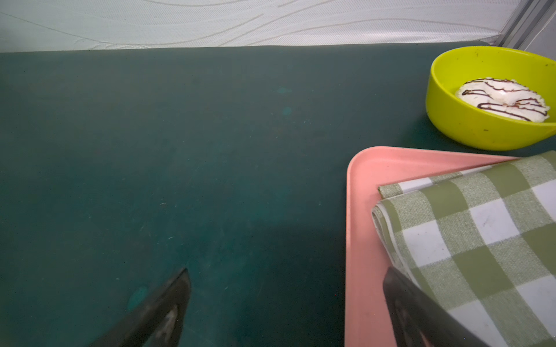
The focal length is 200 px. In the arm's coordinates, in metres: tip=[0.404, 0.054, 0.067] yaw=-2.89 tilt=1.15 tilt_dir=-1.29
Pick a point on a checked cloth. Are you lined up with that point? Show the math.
Checked cloth: pixel (481, 225)
Spot straight below the gripper: (289, 299)
Error right in the picture ≈ 0.143 m
Error up in the picture ≈ 0.041 m
Picture right, in the arm's axes = (cos(yaw), sin(yaw)) = (cos(-2.89), sin(-2.89)) = (-0.969, -0.249)
Picture up, in the arm's axes = (-sin(yaw), cos(yaw)) = (0.249, -0.969)
Move = error right * picture right + error up * picture up = 0.143 * (-0.969, -0.249) + 0.041 * (0.249, -0.969) = (-0.128, -0.075) m
Goal = tip + move = (0.404, 0.054) + (-0.128, -0.075) = (0.276, -0.021) m
Distance to move = sqrt((-0.128)^2 + (-0.075)^2) = 0.148 m
Lined up (within 0.02 m)? 0.148 >= 0.02, so no
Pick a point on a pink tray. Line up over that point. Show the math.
Pink tray: pixel (366, 210)
Spot straight below the gripper: (289, 299)
Error right in the picture ≈ 0.065 m
Error up in the picture ≈ 0.058 m
Picture right, in the arm's axes = (cos(yaw), sin(yaw)) = (cos(-2.89), sin(-2.89)) = (-0.969, -0.249)
Picture up, in the arm's axes = (-sin(yaw), cos(yaw)) = (0.249, -0.969)
Move = error right * picture right + error up * picture up = 0.065 * (-0.969, -0.249) + 0.058 * (0.249, -0.969) = (-0.049, -0.072) m
Goal = tip + move = (0.404, 0.054) + (-0.049, -0.072) = (0.355, -0.018) m
Distance to move = sqrt((-0.049)^2 + (-0.072)^2) = 0.087 m
Already lined up (within 0.02 m)? 0.087 >= 0.02, so no
